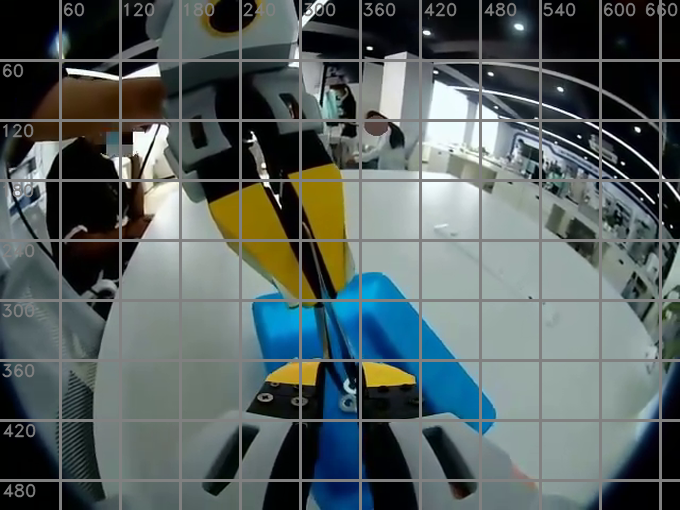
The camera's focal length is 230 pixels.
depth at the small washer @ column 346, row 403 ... 15.0 cm
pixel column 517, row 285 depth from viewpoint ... 29.4 cm
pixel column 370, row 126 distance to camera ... 186.6 cm
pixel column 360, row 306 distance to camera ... 21.8 cm
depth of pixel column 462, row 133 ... 399.3 cm
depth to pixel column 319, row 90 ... 144.3 cm
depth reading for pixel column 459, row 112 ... 372.8 cm
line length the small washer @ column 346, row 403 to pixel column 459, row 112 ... 561.5 cm
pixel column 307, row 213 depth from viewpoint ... 7.6 cm
